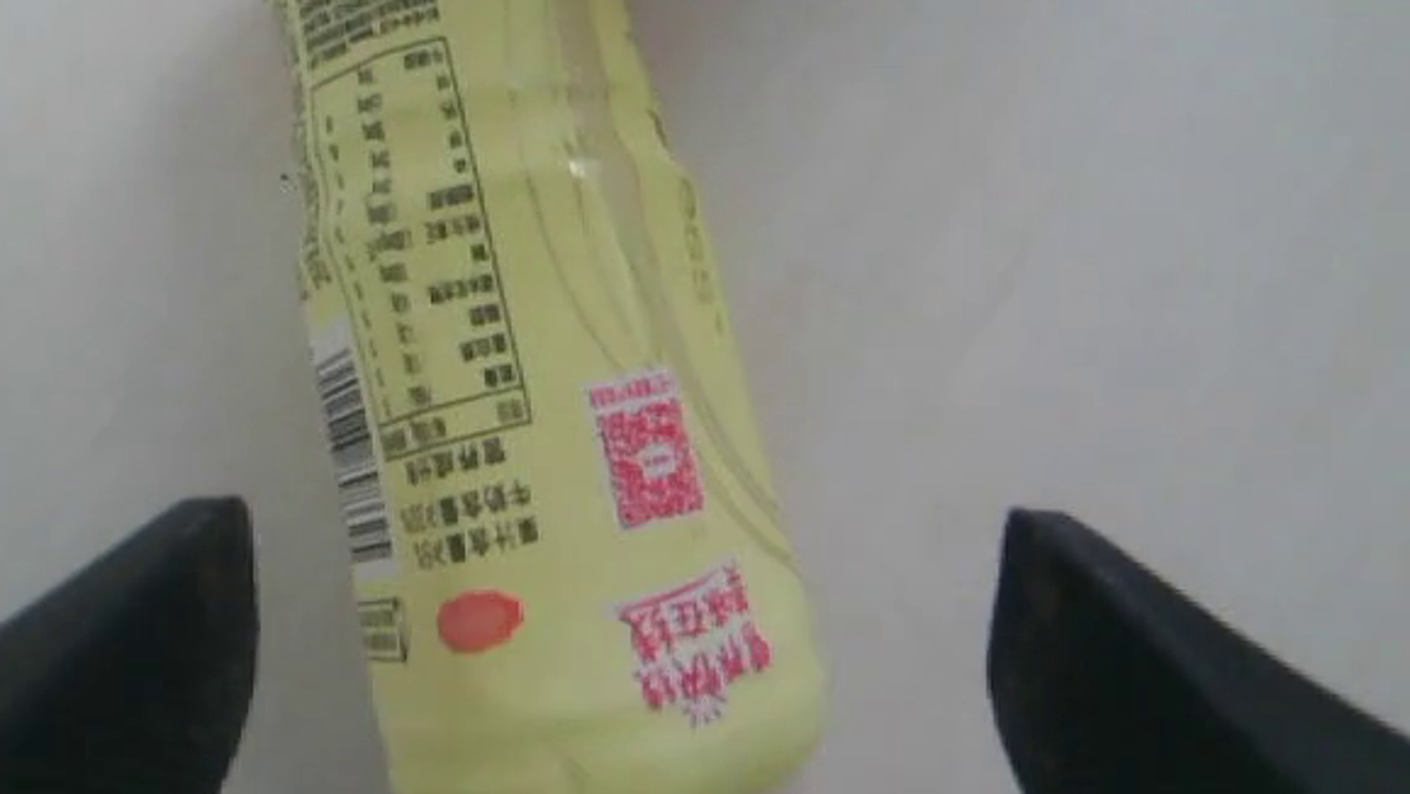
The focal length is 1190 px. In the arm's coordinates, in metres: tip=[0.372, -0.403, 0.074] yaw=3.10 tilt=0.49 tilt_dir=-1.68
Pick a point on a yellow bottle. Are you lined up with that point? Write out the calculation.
Yellow bottle: pixel (512, 356)
Spot straight below the gripper: (631, 565)
Offset right in the image ≈ -0.015 m
Offset up in the image ≈ 0.025 m
Image right, in the arm's axes = (cos(yaw), sin(yaw)) = (cos(3.10), sin(3.10)) = (-0.999, 0.042)
Image up, in the arm's axes = (-sin(yaw), cos(yaw)) = (-0.042, -0.999)
Move = offset right × image right + offset up × image up = -0.015 × (-0.999, 0.042) + 0.025 × (-0.042, -0.999) = (0.014, -0.026) m
Target = tip + move = (0.372, -0.403) + (0.014, -0.026) = (0.386, -0.429) m
Distance to move = √(0.014² + (-0.026)²) = 0.030 m
Lined up (within 0.02 m)? 0.030 ≥ 0.02, so no
